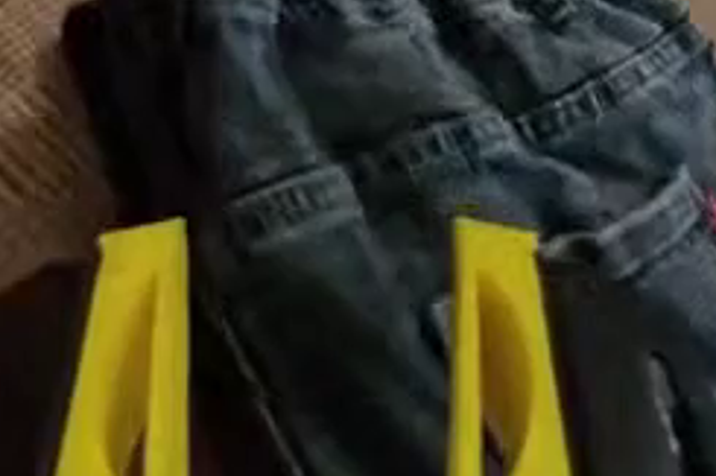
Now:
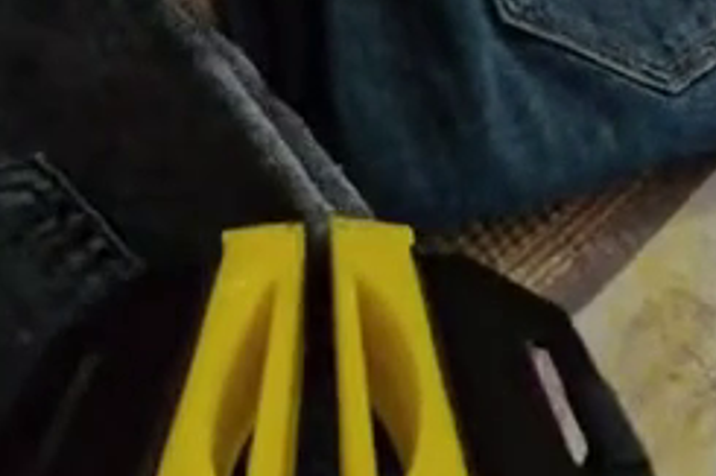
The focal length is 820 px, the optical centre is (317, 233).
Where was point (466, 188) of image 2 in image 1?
out of view
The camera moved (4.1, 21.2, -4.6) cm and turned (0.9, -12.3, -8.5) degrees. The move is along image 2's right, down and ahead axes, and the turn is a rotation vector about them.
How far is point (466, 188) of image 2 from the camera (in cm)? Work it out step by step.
In image 1: out of view, so can't triangulate
Depth by eye: about 24.7 cm
